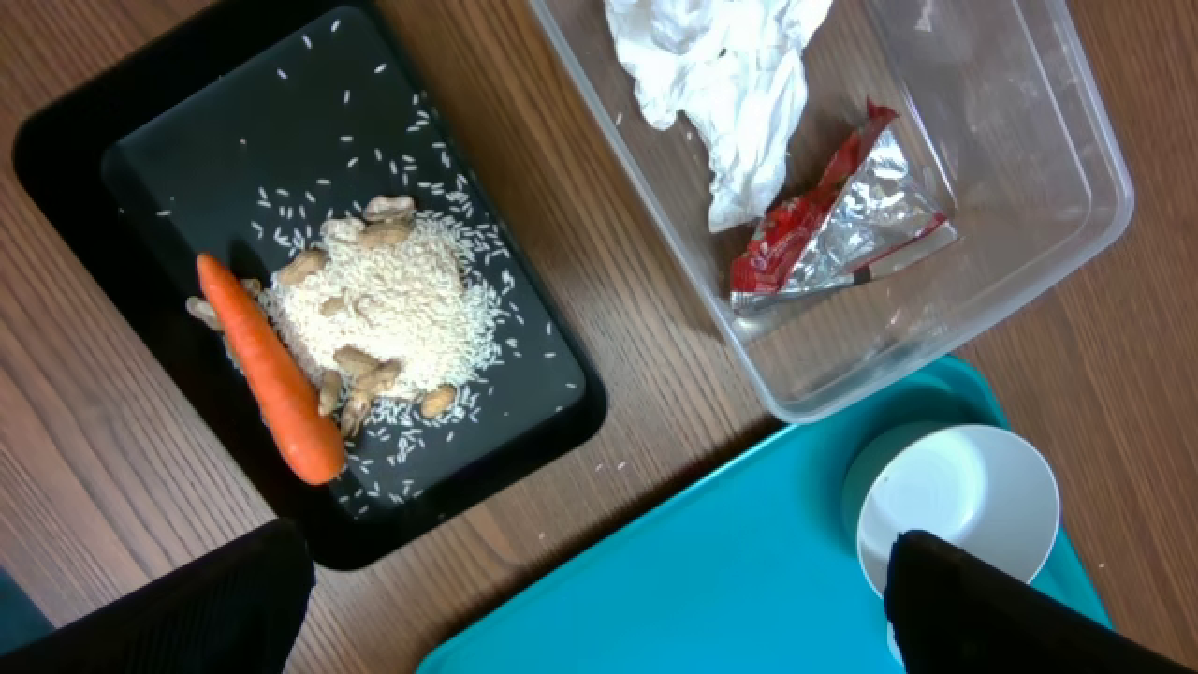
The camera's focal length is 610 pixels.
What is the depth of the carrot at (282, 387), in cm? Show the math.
Physical size ≈ 12.7 cm
Edges: (220, 263), (328, 479)
Size in the image = √((328 − 220)² + (479 − 263)²) = 241 px
Depth = focal length × physical size / size in the image = 610 × 12.7 / 241 = 32.1 cm
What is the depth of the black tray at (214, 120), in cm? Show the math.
Physical size ≈ 27.6 cm
Edges: (164, 38), (455, 512)
Size in the image = √((455 − 164)² + (512 − 38)²) = 556 px
Depth = focal length × physical size / size in the image = 610 × 27.6 / 556 = 30.3 cm
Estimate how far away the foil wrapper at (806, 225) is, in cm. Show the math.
Physical size ≈ 10.5 cm
Edges: (735, 262), (910, 173)
Size in the image = √((910 − 735)² + (262 − 173)²) = 196 px
Depth = focal length × physical size / size in the image = 610 × 10.5 / 196 = 32.7 cm
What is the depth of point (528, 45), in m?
0.323
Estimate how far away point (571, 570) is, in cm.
37.6
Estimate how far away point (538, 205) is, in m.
0.339
